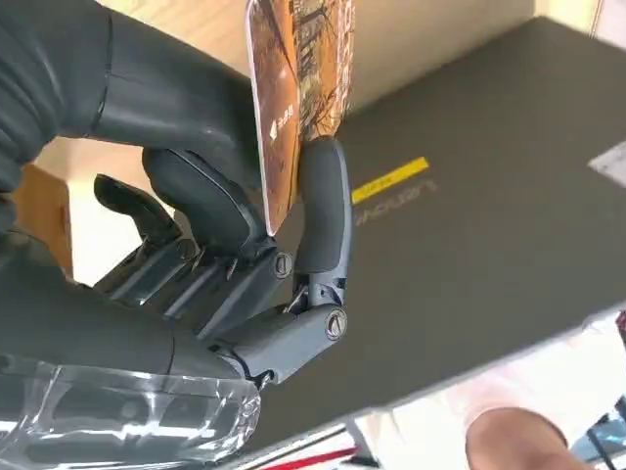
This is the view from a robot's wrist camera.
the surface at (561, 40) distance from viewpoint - 0.32 m.
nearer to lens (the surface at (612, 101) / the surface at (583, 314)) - The surface at (583, 314).
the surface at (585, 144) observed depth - 0.24 m.
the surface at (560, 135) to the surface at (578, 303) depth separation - 0.07 m.
